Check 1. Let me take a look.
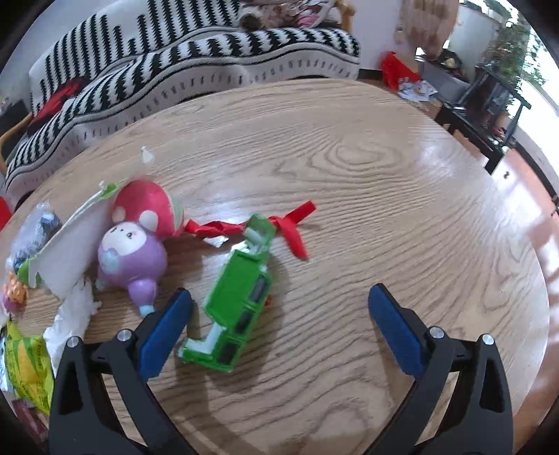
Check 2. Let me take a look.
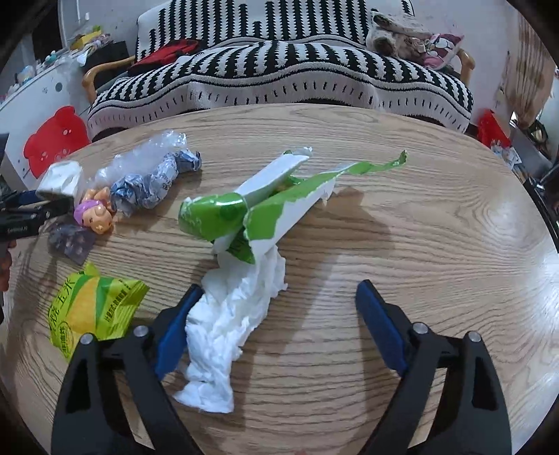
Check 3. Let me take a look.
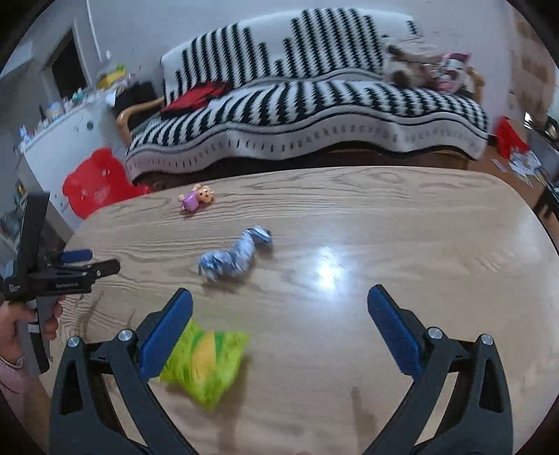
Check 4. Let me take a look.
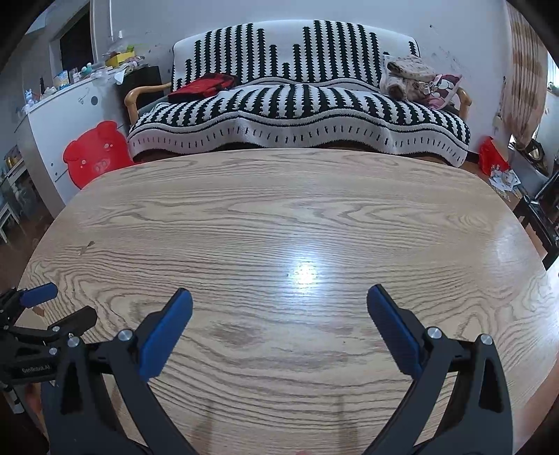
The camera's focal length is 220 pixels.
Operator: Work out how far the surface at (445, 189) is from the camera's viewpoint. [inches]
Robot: 12.7
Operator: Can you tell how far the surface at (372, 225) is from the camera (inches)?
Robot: 10.6
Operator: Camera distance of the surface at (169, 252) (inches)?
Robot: 10.0
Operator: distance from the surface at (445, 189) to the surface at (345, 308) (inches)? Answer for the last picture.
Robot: 12.9
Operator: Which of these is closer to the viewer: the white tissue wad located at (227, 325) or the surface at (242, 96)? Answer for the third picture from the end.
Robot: white tissue wad located at (227, 325)
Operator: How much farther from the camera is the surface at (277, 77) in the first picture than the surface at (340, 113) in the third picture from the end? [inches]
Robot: 12.7
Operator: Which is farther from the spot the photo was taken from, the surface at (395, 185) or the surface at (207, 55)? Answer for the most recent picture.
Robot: surface at (207, 55)
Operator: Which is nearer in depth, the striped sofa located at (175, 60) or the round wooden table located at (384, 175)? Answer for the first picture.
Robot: round wooden table
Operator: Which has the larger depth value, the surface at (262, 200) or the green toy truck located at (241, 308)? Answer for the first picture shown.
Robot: surface at (262, 200)
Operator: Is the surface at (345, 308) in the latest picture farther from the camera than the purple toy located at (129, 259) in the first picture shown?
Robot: Yes.
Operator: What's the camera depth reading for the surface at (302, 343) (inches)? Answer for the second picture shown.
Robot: 4.1
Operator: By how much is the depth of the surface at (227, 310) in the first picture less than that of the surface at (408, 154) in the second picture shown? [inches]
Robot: 4.6
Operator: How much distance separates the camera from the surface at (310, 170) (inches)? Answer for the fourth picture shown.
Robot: 14.5
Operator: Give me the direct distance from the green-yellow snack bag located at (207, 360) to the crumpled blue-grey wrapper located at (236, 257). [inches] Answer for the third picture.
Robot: 4.4
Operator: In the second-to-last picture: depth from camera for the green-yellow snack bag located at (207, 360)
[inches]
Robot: 5.3
